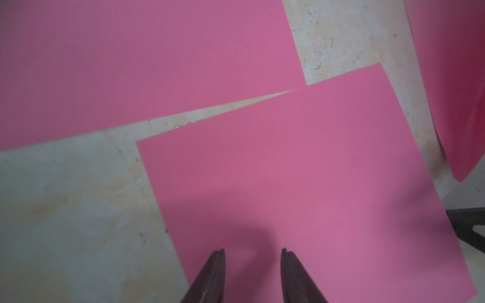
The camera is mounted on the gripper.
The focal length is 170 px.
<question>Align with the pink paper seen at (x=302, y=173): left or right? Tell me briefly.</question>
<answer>right</answer>
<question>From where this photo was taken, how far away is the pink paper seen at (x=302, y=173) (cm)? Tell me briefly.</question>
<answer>11 cm, roughly.</answer>
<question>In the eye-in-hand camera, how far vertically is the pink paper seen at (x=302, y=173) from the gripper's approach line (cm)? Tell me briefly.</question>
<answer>The pink paper seen at (x=302, y=173) is 3 cm up.</answer>
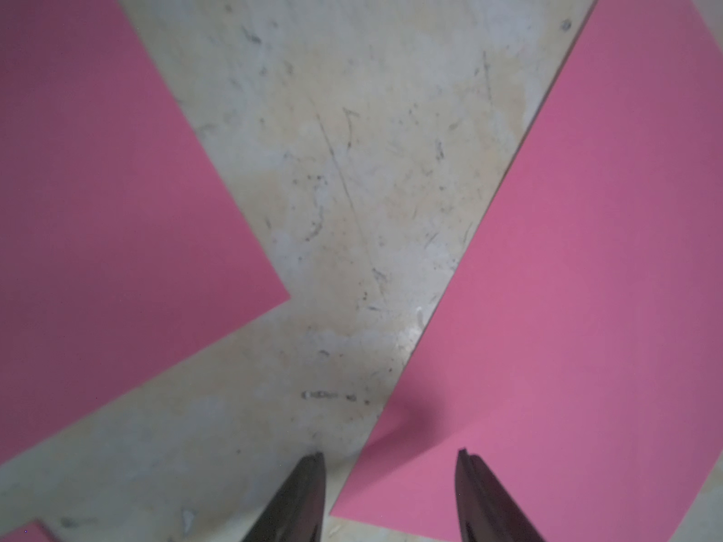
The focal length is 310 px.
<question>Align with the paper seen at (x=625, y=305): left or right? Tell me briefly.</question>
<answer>right</answer>
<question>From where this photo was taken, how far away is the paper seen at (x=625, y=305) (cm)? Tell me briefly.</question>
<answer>12 cm, roughly.</answer>
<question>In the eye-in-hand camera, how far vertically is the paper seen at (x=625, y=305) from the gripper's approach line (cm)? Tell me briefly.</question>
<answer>The paper seen at (x=625, y=305) is 3 cm up.</answer>
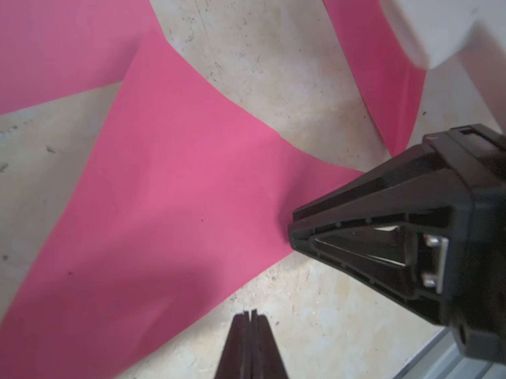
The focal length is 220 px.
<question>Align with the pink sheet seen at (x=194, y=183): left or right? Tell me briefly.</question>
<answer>left</answer>
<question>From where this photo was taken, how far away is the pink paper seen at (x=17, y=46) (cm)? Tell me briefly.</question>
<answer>10 cm, roughly.</answer>
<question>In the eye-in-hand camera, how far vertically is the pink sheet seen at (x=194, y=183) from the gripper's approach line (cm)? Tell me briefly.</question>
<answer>The pink sheet seen at (x=194, y=183) is 3 cm up.</answer>
